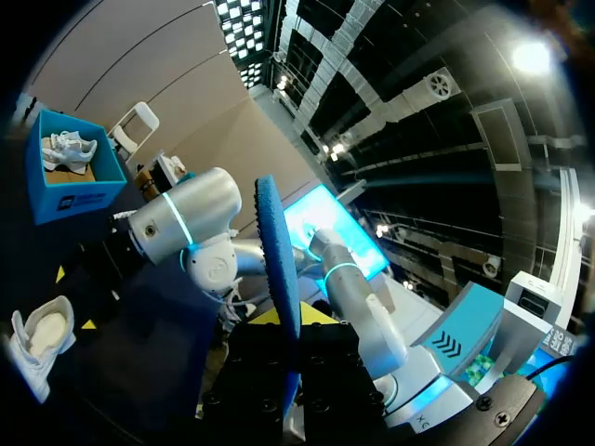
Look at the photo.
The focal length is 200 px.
Looking through the camera, the spot at (273, 115) is about 26.2 feet away.
In camera coordinates, the spot at (419, 112) has a depth of 12.4 feet.
From the lens, the spot at (367, 151) is about 21.4 feet away.
The spot at (321, 132) appears at a camera distance of 25.3 feet.
The spot at (396, 310) is at a depth of 8.6 feet.
The camera sees the spot at (351, 85) at a depth of 15.0 feet.
The Euclidean distance from the spot at (321, 132) to the spot at (141, 166) measures 24.0 feet.
From the spot at (273, 115) to the spot at (367, 151) it is 15.1 feet.
